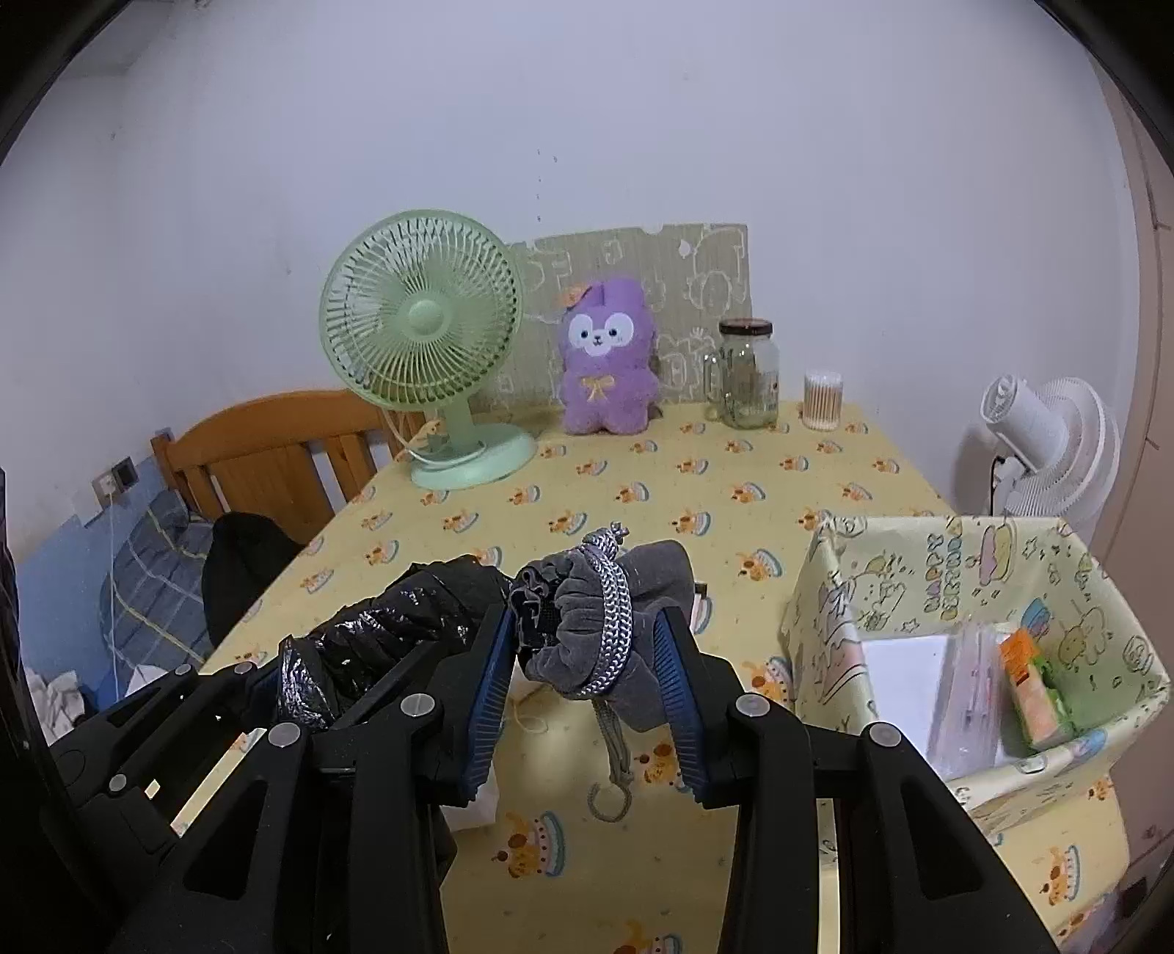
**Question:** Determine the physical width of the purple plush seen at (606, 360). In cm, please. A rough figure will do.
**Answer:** 12

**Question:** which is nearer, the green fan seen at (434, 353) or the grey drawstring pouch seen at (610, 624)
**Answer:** grey drawstring pouch

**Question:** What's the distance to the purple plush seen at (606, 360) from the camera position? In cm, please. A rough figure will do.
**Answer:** 57

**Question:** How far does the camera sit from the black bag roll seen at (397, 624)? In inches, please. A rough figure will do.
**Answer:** 5

